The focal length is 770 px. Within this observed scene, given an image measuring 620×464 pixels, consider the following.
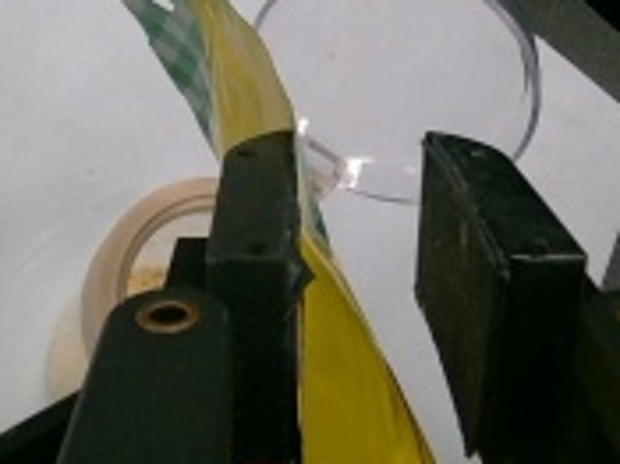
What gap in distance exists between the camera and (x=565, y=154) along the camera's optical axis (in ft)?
1.429

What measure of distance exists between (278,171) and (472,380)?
35mm

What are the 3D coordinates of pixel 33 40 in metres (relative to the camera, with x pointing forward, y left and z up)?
(0.324, 0.120, 0.083)

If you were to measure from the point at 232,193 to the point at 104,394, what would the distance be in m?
0.035

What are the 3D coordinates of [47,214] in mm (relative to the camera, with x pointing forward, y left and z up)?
(301, 104, 7)

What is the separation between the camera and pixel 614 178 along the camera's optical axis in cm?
44.6

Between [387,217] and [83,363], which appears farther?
[387,217]

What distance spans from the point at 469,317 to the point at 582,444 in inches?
0.70

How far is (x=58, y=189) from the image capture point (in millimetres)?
306

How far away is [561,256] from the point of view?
80mm

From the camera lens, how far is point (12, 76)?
31.4 centimetres

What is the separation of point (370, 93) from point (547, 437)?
0.484 ft

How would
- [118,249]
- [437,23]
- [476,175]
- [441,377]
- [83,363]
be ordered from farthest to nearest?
1. [441,377]
2. [83,363]
3. [118,249]
4. [437,23]
5. [476,175]

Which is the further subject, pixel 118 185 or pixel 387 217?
pixel 387 217

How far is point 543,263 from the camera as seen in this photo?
8.0 cm

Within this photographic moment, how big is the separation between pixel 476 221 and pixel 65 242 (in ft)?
0.792

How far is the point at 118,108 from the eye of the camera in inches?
12.98

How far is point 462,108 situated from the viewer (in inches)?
8.28

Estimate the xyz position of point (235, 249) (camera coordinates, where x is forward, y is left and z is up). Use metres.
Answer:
(0.081, 0.008, -0.002)

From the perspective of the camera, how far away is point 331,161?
0.235 metres

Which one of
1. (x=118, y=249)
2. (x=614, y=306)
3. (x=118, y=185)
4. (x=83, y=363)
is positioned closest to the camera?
(x=614, y=306)

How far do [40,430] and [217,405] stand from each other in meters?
0.021
